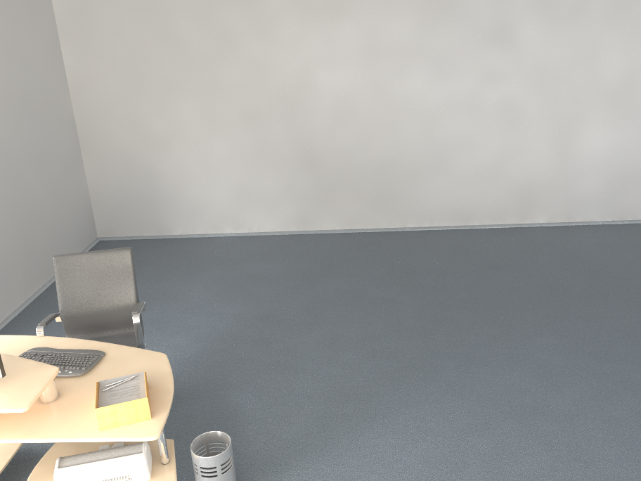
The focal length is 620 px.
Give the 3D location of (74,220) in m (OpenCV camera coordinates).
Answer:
(-2.68, -0.22, 6.83)

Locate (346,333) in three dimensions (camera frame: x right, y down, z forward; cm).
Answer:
(21, 74, 496)

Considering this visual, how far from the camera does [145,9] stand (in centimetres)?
647

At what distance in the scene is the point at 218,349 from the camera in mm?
4856

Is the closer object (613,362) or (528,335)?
(613,362)

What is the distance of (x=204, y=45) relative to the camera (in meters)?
6.56

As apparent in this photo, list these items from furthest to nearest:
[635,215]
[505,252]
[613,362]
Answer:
[635,215]
[505,252]
[613,362]

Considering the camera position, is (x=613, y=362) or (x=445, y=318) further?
(x=445, y=318)

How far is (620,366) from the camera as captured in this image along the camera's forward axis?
4.30m

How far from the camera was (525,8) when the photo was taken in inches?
245

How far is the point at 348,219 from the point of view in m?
7.14

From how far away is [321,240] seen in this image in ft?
22.9

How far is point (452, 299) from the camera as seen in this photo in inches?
213

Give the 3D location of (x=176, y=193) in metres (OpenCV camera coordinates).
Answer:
(-1.65, -0.54, 7.16)

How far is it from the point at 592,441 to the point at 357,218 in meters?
3.98

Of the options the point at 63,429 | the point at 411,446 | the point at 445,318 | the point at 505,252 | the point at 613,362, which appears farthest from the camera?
the point at 505,252

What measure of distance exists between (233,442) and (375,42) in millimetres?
4350

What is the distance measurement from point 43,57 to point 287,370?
4164mm

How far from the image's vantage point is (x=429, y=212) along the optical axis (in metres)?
7.05

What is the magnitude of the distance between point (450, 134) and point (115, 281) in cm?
408

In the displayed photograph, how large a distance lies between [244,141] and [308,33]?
1351mm

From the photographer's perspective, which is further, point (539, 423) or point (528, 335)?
point (528, 335)

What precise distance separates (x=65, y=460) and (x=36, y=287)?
3355mm
